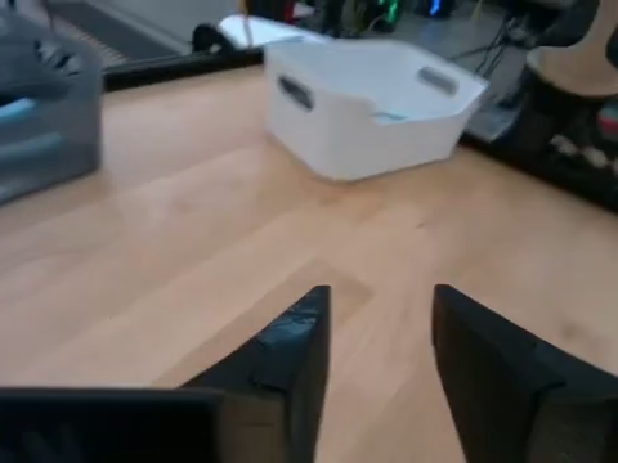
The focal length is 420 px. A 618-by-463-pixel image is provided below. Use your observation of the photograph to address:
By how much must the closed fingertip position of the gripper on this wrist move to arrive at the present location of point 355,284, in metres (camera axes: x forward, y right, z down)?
(0.164, 0.013, 0.015)

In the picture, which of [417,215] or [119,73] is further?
[119,73]

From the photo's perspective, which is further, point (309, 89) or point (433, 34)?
point (433, 34)

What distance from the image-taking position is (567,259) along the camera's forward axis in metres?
0.33

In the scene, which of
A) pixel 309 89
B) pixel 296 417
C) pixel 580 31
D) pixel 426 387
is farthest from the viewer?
pixel 580 31

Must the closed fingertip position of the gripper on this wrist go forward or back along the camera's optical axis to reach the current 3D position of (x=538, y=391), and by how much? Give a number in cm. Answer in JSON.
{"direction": "back", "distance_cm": 5.3}

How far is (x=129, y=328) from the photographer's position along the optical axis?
8.74 inches

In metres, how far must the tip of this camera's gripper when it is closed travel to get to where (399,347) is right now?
0.14

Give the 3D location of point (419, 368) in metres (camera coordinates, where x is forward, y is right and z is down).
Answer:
(0.226, 0.061, 0.076)

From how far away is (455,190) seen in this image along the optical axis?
39.5 centimetres

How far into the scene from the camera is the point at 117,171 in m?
0.33

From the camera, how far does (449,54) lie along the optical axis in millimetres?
3642

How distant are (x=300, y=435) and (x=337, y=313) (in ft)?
0.60

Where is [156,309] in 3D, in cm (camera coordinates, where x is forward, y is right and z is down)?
(23.4, -8.3, 4.3)

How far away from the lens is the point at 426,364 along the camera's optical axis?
0.23 m

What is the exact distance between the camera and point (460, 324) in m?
0.08

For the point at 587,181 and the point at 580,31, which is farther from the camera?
the point at 587,181

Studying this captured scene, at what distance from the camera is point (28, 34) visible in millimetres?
328

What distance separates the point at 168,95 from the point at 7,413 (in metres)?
0.47

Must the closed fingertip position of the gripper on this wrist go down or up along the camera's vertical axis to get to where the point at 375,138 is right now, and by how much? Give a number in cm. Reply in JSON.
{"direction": "up", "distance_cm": 9.9}

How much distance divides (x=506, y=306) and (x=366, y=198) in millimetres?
143

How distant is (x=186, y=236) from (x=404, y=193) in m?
0.20

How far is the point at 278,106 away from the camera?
0.39 metres

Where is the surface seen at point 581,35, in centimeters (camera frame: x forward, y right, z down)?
(37.0, 25.4, -18.4)

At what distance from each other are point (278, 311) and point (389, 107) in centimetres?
33.8

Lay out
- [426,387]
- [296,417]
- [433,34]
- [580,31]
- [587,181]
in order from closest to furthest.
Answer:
[296,417]
[426,387]
[580,31]
[587,181]
[433,34]

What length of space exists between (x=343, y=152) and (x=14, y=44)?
0.27 metres
